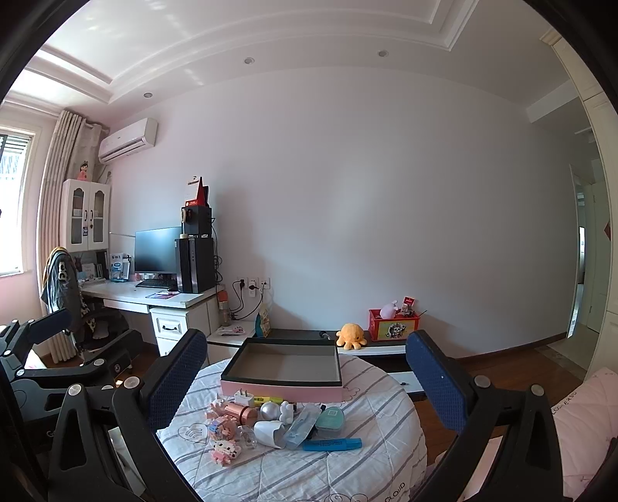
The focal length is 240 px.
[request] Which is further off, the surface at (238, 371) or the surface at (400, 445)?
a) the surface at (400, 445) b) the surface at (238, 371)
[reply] b) the surface at (238, 371)
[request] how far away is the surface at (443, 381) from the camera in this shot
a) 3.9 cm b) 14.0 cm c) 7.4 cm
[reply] c) 7.4 cm
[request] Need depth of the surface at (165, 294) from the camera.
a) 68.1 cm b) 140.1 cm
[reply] b) 140.1 cm
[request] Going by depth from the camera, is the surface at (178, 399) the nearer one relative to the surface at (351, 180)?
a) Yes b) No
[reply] a) Yes
